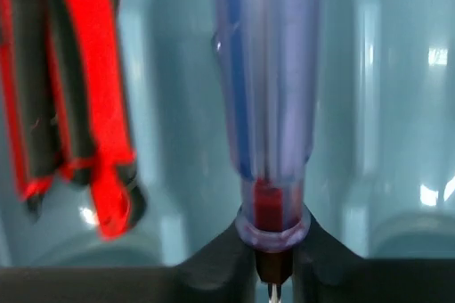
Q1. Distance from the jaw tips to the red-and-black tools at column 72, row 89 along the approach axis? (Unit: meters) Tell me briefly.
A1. 0.093 metres from the fingertips.

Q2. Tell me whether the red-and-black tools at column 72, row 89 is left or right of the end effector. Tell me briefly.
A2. Easy: left.

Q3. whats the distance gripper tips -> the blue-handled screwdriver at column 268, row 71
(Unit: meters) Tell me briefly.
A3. approx 0.088 metres

